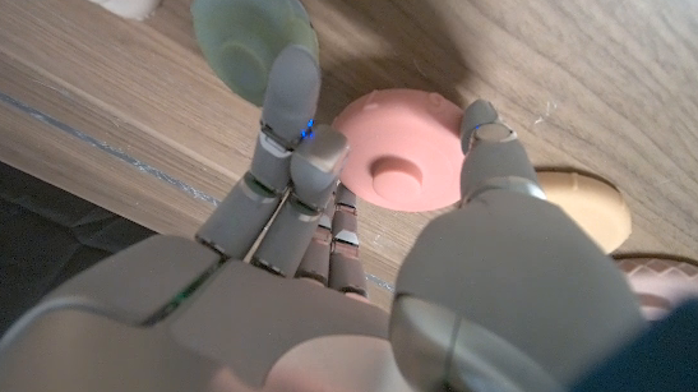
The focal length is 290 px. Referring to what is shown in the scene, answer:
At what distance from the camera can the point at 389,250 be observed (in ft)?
1.005

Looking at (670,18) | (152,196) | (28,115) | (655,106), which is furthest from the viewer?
(152,196)

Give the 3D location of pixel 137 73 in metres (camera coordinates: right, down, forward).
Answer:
(-0.150, -0.080, 0.199)

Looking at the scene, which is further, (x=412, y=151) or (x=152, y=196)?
(x=152, y=196)

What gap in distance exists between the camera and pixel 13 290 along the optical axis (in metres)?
0.394

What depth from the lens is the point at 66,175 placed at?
0.404 meters

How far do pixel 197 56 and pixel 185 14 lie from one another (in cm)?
2.4

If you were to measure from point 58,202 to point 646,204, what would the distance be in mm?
713

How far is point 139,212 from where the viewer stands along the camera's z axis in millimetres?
444

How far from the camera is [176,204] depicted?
0.373 m

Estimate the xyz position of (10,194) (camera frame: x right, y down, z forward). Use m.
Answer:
(-0.536, -0.002, 0.431)

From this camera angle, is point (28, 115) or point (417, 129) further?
point (28, 115)

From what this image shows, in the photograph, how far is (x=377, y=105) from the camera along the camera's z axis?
12.7 centimetres

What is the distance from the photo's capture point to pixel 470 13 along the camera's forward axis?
121 mm

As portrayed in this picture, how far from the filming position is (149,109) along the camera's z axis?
227 mm

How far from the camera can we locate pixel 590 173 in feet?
0.539

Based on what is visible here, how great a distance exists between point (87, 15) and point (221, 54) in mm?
110

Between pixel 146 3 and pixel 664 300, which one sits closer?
pixel 146 3

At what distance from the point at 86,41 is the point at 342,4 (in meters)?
0.184

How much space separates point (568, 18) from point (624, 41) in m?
0.023

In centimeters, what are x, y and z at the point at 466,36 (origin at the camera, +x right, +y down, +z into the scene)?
(5.0, -6.3, 12.8)

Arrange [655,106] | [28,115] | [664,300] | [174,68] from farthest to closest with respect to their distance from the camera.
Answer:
[28,115], [664,300], [174,68], [655,106]

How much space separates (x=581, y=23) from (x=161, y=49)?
0.708 ft
